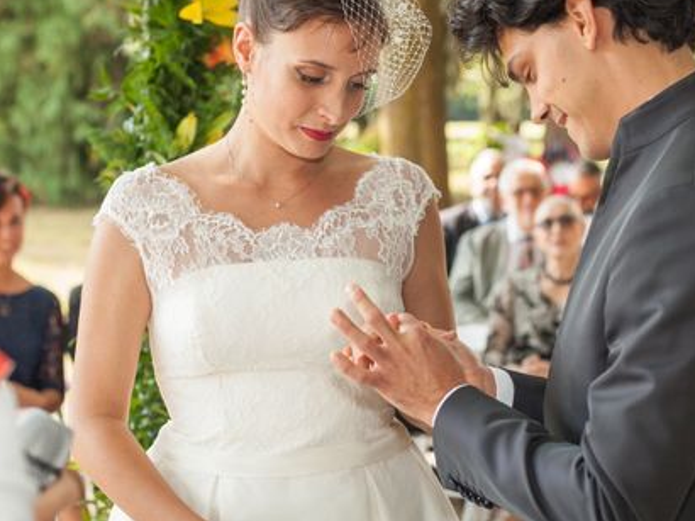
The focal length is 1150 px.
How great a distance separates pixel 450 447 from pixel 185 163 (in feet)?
3.24

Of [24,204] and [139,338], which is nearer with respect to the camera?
[139,338]

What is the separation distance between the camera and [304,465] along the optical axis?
7.51 feet

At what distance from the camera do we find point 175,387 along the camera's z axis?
7.58ft

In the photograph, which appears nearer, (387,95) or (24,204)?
(387,95)

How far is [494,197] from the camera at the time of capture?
7256 mm

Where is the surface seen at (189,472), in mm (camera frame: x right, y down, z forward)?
(-316, 422, 2294)

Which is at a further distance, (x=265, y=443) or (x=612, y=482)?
(x=265, y=443)

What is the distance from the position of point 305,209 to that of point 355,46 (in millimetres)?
361

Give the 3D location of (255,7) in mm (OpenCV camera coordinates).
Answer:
(-188, -514, 2341)

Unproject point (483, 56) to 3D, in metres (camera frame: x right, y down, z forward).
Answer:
(0.23, -0.34, 1.93)

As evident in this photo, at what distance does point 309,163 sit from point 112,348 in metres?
0.60

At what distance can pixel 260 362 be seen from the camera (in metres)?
2.28

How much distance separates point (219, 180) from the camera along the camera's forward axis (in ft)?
7.89

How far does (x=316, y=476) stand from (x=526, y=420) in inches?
27.5

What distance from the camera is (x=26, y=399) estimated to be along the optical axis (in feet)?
16.4

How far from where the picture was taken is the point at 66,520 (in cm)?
454

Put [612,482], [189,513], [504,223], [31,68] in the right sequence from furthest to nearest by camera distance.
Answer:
[31,68] → [504,223] → [189,513] → [612,482]

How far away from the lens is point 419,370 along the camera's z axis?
71.6 inches

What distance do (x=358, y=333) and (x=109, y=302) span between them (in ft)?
2.08

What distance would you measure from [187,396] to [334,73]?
0.70 m

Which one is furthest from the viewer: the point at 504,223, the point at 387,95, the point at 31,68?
the point at 31,68

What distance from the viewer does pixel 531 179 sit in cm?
659
